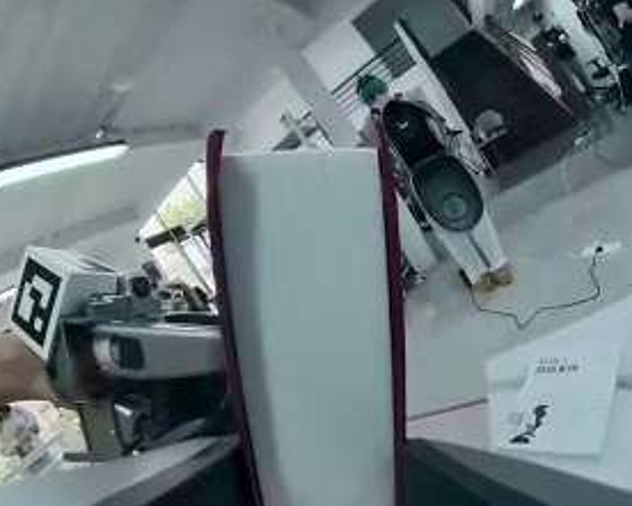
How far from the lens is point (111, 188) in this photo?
4164 millimetres

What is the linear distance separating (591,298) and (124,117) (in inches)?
154.44

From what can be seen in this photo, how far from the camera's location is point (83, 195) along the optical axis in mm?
3822

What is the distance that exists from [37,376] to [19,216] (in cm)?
424.3

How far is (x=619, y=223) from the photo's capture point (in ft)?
5.57

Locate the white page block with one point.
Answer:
(312, 383)

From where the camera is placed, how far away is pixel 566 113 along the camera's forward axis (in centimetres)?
413.1

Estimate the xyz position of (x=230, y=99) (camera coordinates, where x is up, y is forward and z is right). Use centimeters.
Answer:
(186.9, 401.0, -104.4)

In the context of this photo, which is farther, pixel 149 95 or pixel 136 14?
pixel 149 95

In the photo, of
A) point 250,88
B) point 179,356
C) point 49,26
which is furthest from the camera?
point 250,88

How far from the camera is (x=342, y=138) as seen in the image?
343.9cm

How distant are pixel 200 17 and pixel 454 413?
126.43 inches

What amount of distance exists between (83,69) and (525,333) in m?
3.33

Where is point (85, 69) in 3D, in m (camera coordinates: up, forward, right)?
(1.383, 2.189, -1.721)

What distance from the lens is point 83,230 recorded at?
14.572ft

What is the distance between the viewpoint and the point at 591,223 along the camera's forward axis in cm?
195.6

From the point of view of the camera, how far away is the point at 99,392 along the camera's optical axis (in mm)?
205

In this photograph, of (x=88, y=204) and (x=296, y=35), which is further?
(x=88, y=204)
